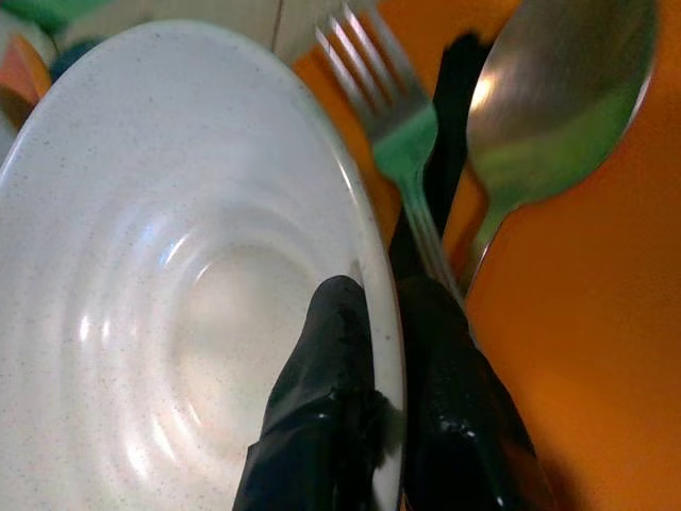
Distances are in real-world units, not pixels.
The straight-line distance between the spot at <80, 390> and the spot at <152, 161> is 0.085 m.
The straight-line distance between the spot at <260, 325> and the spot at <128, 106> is 0.077 m.
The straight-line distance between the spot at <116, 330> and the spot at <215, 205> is 0.063 m.
